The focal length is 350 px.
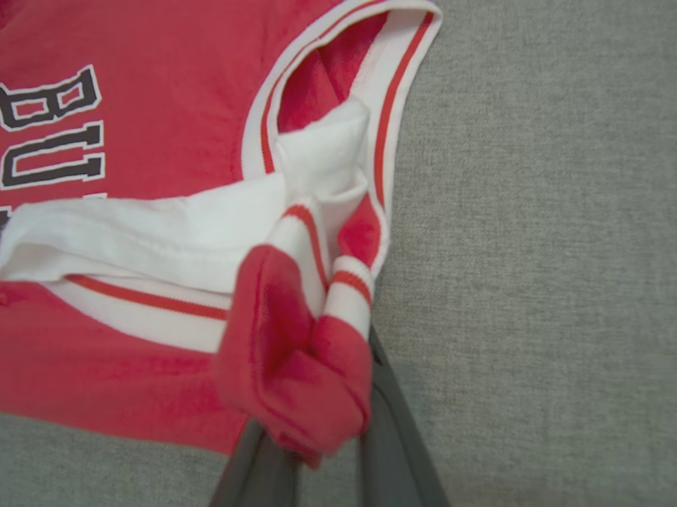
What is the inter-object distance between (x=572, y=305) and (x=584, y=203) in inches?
1.35

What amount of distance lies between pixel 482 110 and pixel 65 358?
174mm

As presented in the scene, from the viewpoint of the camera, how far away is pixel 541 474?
89mm

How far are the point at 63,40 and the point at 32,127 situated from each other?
0.047m

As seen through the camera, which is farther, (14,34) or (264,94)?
(14,34)

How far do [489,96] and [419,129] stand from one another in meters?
0.028

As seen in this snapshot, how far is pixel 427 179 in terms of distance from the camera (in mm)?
122

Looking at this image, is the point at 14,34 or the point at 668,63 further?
the point at 14,34

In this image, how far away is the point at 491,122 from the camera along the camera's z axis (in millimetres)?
128

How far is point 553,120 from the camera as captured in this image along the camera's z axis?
0.413 feet

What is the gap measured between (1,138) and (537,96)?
0.231 metres

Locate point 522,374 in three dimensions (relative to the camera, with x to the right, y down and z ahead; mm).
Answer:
(53, 35, 99)

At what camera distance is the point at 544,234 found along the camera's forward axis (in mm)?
112

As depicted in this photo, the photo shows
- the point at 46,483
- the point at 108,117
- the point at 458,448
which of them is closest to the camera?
the point at 458,448

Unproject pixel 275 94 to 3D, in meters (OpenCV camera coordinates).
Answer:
(-0.024, -0.059, 0.133)

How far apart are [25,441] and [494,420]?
0.549 feet

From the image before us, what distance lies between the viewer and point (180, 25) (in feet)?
0.513

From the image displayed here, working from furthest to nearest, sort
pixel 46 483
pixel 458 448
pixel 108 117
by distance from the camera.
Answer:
pixel 108 117, pixel 46 483, pixel 458 448

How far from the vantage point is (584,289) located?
0.105 meters

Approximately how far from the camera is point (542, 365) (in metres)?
0.099

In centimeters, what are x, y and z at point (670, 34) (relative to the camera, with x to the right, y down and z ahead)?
(12.7, -8.4, 13.6)

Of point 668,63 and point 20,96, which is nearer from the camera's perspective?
point 668,63

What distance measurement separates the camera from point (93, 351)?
11.5 centimetres
